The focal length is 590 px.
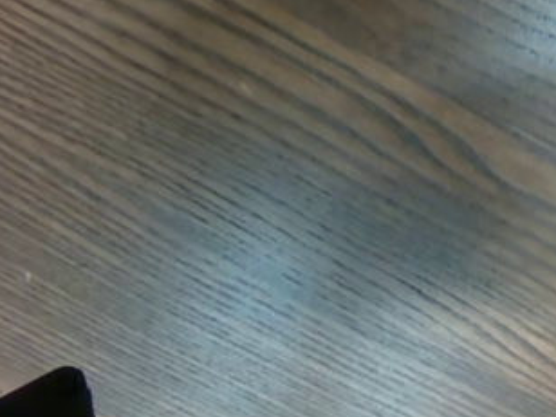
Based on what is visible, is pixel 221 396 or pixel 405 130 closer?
pixel 405 130

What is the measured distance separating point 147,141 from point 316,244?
0.058 metres

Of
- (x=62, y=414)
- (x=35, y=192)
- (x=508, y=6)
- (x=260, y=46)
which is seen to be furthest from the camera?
(x=35, y=192)

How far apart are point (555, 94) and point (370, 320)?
0.292ft

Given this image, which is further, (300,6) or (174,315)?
(174,315)

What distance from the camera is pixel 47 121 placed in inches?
7.39

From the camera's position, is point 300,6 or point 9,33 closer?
point 300,6

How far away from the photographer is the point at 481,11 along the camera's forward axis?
143 millimetres

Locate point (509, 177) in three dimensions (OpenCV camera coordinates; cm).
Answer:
(6.5, -0.9, 15.7)

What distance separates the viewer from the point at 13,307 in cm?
21.9

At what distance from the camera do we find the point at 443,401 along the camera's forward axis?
191 mm

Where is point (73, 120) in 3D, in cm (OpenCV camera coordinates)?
(-5.9, -2.6, 18.5)

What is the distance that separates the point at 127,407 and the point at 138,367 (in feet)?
0.062

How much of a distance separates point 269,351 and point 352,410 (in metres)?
0.036

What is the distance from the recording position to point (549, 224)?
0.159 metres

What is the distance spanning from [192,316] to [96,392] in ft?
0.171

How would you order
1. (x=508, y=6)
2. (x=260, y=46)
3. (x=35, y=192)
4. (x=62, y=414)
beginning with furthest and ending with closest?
(x=35, y=192), (x=260, y=46), (x=508, y=6), (x=62, y=414)

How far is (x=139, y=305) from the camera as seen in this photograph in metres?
0.206

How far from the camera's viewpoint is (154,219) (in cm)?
19.1

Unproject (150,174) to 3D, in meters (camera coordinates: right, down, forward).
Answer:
(-0.037, -0.010, 0.186)

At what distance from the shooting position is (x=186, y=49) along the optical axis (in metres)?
0.168

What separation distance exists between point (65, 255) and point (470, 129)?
0.134 metres

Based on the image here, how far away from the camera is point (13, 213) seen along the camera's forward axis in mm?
204
